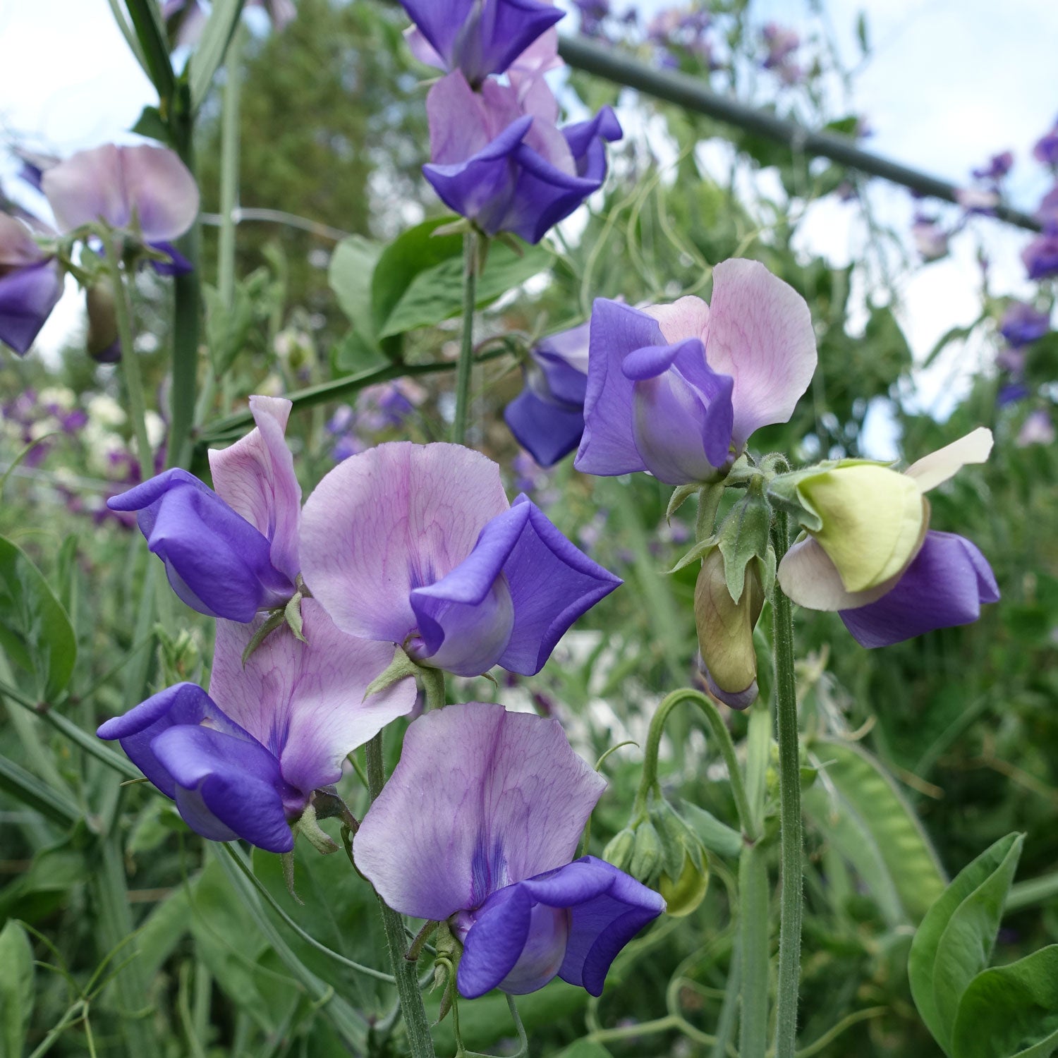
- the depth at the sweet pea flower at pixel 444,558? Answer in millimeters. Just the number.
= 209
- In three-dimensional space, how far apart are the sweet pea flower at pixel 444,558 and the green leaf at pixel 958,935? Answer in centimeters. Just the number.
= 10.7
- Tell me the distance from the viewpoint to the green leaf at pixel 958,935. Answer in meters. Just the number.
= 0.241
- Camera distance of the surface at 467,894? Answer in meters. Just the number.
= 0.204
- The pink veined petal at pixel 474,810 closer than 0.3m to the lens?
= Yep
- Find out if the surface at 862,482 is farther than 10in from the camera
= Nope
